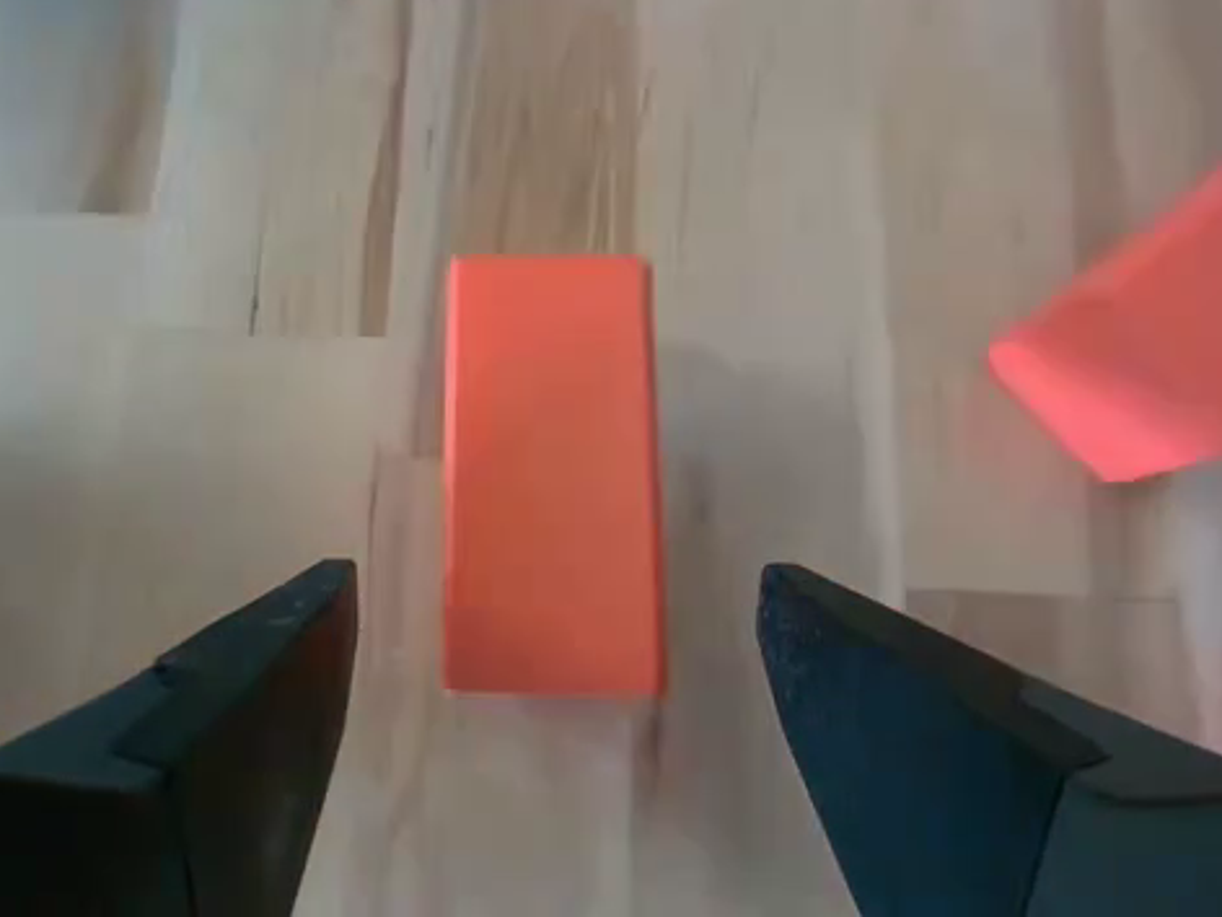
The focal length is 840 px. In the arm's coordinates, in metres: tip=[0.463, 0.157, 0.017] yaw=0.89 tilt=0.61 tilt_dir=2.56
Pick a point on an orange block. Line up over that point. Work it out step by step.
Orange block: pixel (552, 622)
Going straight down, the gripper lands at: (575, 605)
Gap right in the image ≈ -0.002 m
Gap up in the image ≈ -0.003 m
Image right, in the arm's axes = (cos(yaw), sin(yaw)) = (cos(0.89), sin(0.89)) = (0.629, 0.777)
Image up, in the arm's axes = (-sin(yaw), cos(yaw)) = (-0.777, 0.629)
Move = gap right * image right + gap up * image up = -0.002 * (0.629, 0.777) + (-0.003) * (-0.777, 0.629) = (0.001, -0.003) m
Target = tip + move = (0.463, 0.157) + (0.001, -0.003) = (0.464, 0.154) m
Length of the move = sqrt(0.001^2 + (-0.003)^2) = 0.003 m
Lined up to begin with (within 0.02 m)? 0.003 < 0.02, so yes
